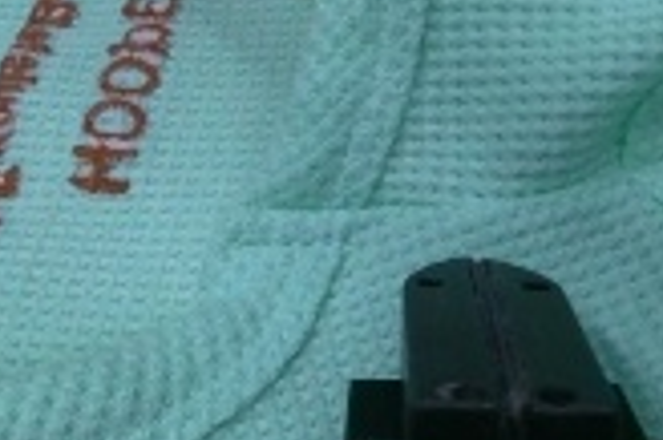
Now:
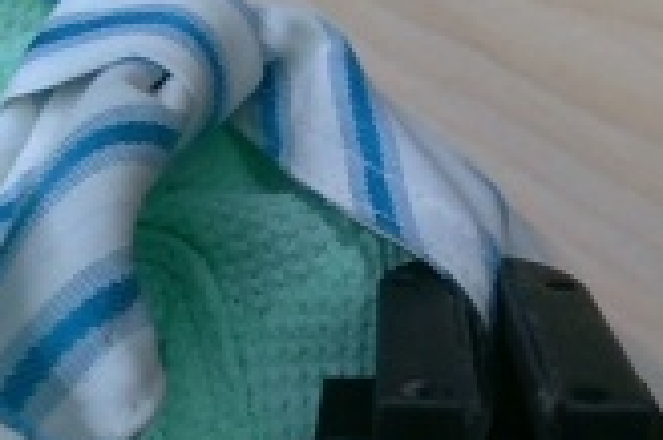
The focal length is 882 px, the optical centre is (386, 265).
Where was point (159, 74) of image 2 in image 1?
out of view
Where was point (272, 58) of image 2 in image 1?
out of view
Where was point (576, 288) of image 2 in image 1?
on the gripper
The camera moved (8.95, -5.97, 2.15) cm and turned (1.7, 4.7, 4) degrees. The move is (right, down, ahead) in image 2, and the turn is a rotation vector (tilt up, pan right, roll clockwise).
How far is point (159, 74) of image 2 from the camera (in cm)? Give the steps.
Same point in image 1: out of view, so can't triangulate
Depth by eye: about 9.1 cm
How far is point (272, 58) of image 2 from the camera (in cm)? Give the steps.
Same point in image 1: out of view, so can't triangulate
Depth by eye: about 11.6 cm
